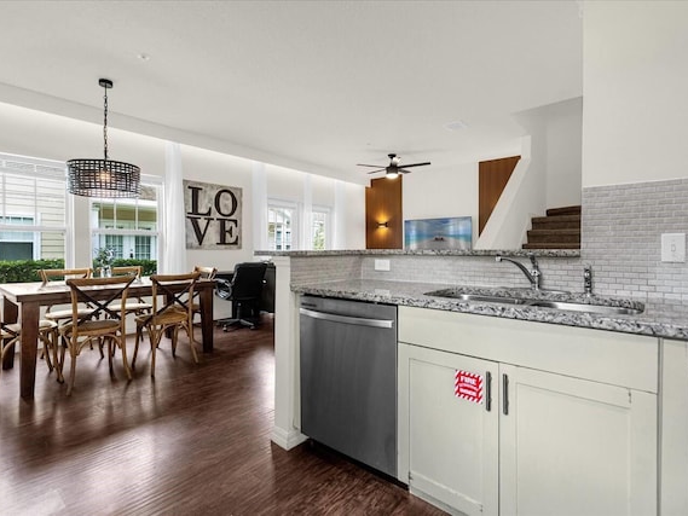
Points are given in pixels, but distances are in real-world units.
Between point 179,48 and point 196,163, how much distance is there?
277 cm

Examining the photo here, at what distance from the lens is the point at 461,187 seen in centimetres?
739

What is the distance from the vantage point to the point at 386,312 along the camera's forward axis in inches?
66.2

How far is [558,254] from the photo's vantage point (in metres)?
1.74

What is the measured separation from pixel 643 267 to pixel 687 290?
0.53 feet

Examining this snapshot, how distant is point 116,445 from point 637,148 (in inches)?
120

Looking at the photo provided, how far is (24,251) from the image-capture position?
409cm

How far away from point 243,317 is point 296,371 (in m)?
3.67

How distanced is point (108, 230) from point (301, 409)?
13.3 feet

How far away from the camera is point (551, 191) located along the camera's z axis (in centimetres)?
536

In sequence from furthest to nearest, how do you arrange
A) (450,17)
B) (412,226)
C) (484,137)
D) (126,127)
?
(412,226), (484,137), (126,127), (450,17)

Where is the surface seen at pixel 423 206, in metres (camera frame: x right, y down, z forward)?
(1.72, -1.12, 7.92)

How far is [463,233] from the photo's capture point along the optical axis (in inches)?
289

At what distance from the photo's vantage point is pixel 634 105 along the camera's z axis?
5.36 feet

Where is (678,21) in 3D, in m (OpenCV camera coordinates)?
(1.39, -0.98, 1.55)

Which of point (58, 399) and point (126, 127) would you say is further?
point (126, 127)

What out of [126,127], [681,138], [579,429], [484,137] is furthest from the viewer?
[484,137]

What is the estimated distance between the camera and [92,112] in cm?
416

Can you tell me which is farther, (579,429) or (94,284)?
(94,284)

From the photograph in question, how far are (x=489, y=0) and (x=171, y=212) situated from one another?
4486 mm

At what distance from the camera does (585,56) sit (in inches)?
68.8

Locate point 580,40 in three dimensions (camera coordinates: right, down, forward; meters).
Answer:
(1.83, -1.68, 2.86)

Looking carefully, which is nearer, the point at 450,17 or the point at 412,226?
the point at 450,17
